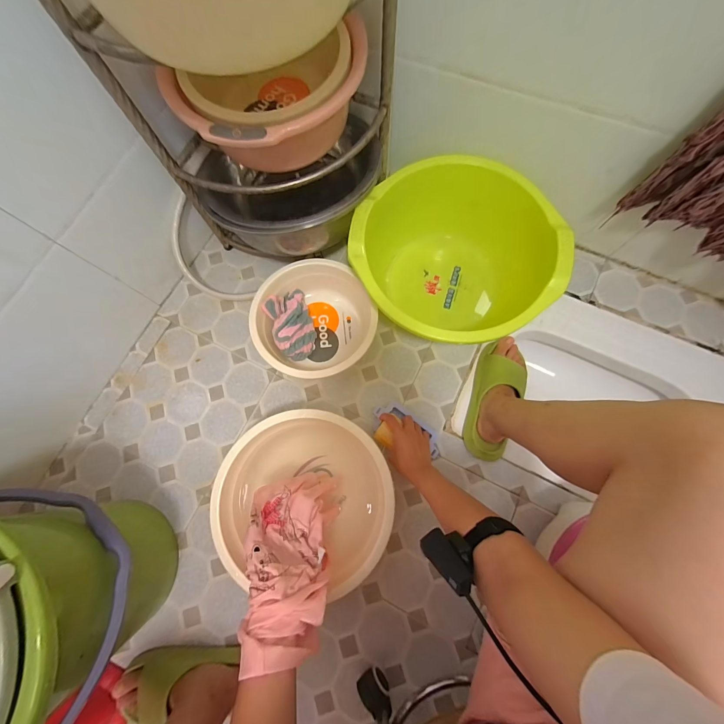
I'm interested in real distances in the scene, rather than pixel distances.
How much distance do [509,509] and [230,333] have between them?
735mm

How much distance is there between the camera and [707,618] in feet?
0.72

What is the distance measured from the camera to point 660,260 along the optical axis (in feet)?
2.34

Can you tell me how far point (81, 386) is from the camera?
67.6 centimetres

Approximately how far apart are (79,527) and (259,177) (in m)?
0.77

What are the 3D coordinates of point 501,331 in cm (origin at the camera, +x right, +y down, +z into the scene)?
(24.3, -5.3, 54.1)

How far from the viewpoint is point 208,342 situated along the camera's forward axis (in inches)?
29.71

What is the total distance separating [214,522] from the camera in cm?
54.4

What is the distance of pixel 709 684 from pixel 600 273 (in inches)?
30.06

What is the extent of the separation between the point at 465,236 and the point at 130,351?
2.768 feet

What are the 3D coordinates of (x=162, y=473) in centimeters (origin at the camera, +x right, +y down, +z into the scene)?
(-43.3, 24.1, 67.6)

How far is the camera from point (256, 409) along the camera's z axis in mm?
713

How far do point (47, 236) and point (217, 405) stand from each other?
16.18 inches

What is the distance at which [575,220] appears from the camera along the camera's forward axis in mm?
736

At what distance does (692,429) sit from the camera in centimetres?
24.7

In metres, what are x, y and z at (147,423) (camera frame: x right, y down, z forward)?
(-0.489, 0.140, 0.710)

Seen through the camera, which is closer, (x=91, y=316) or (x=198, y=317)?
(x=91, y=316)

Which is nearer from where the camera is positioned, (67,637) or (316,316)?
(67,637)

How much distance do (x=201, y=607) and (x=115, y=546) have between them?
0.25m

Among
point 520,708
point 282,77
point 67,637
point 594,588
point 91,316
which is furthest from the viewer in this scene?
point 91,316

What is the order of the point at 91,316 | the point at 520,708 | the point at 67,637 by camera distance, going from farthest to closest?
the point at 91,316
the point at 67,637
the point at 520,708

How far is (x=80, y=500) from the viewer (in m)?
0.48

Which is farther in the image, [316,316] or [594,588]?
[316,316]
